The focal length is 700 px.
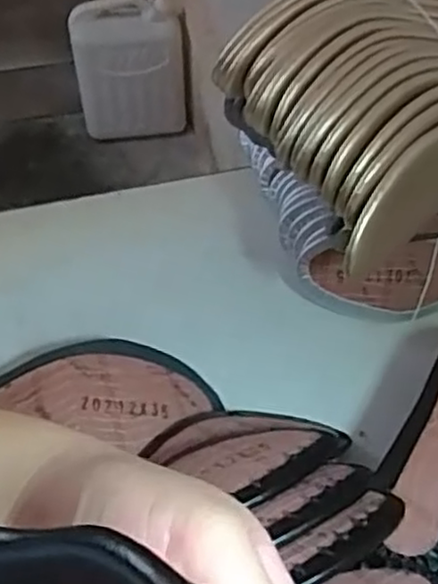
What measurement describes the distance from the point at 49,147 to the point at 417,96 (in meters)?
1.654

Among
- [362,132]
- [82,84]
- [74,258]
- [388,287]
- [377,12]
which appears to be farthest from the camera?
[82,84]

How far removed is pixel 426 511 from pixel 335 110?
220 millimetres

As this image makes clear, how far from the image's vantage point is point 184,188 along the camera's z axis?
62.0cm

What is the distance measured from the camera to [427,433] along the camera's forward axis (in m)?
0.392

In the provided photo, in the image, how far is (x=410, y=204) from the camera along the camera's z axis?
397mm

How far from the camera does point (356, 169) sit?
0.373m

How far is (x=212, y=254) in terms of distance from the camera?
578 mm

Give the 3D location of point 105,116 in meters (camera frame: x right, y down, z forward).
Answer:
(-0.292, -0.458, 1.835)

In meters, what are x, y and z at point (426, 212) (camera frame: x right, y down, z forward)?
(0.126, -0.048, 0.414)

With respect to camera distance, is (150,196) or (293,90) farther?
(150,196)

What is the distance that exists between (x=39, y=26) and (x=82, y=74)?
208 millimetres

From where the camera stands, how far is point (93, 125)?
1.859 meters

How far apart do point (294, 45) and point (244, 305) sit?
209 mm

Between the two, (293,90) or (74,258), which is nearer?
(293,90)

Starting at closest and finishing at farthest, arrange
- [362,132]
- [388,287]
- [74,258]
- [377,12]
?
[362,132] → [377,12] → [388,287] → [74,258]

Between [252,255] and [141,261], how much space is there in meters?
0.095

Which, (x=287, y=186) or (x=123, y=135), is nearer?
(x=287, y=186)

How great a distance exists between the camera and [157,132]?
1835 mm

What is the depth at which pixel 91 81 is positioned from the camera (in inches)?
69.85

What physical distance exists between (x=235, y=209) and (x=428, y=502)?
0.306 meters

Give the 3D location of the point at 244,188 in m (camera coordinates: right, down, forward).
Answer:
(0.023, -0.090, 0.603)

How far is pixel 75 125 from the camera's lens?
1892 millimetres
